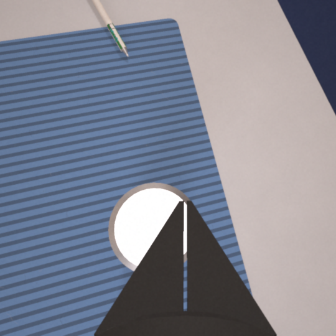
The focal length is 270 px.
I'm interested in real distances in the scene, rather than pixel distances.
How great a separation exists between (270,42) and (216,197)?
214 millimetres

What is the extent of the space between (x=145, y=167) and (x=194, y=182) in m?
0.057

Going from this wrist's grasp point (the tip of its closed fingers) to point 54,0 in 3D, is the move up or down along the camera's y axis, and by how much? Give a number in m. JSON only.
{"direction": "up", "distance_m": 0.221}

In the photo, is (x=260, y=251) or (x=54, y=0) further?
(x=54, y=0)

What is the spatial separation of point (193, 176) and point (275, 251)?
12.2 cm

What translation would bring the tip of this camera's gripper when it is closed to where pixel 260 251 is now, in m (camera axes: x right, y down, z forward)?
(0.091, 0.070, 0.133)

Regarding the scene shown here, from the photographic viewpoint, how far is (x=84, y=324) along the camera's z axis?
26.3 cm

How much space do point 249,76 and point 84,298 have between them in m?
0.308

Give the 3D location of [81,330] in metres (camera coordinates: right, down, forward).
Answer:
(-0.083, 0.157, 0.262)

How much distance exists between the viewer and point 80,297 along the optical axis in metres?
0.267

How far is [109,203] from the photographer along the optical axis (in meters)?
0.285

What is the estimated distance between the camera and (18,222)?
278 mm

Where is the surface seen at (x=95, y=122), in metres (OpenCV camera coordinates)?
(-0.080, -0.051, 0.301)

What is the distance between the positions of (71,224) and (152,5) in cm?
27.8

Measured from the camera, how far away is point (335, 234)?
292mm

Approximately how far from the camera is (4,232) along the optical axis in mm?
275

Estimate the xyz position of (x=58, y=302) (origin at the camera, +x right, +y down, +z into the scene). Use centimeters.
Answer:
(-10.6, 13.1, 26.6)

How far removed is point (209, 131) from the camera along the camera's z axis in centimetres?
30.7

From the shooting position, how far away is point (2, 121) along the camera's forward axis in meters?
0.296

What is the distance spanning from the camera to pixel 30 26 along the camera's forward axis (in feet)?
1.046

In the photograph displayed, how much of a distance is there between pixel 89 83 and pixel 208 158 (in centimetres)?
16.1
